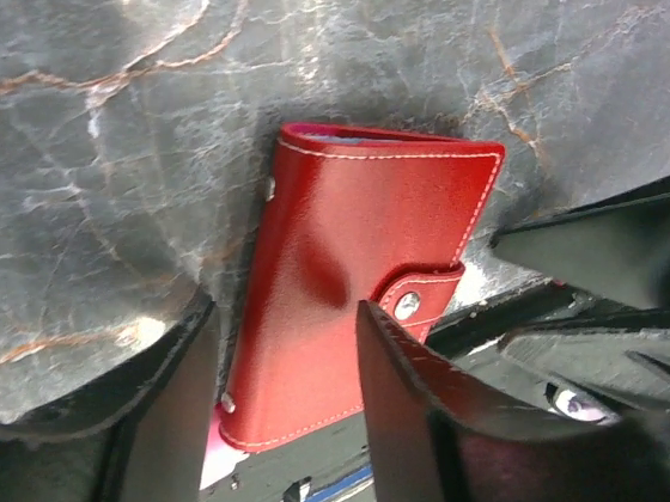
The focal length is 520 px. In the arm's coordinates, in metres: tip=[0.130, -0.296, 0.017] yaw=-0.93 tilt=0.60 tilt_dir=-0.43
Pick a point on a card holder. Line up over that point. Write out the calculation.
Card holder: at (351, 259)
Where the gripper would land: (286, 314)
Offset right in the picture ≈ 0.018 m
Offset up in the picture ≈ 0.016 m
Picture right, in the arm's axes = (cos(yaw), sin(yaw)) = (cos(-0.93), sin(-0.93)) = (0.598, -0.802)
Picture up, in the arm's axes = (-sin(yaw), cos(yaw)) = (0.802, 0.598)
Move = offset right × picture right + offset up × picture up = 0.018 × (0.598, -0.802) + 0.016 × (0.802, 0.598) = (0.024, -0.005) m
Target = tip + move = (0.130, -0.296) + (0.024, -0.005) = (0.154, -0.301) m
Distance to move = √(0.024² + (-0.005)²) = 0.025 m
Lined up to begin with (within 0.02 m)? 0.025 ≥ 0.02, so no
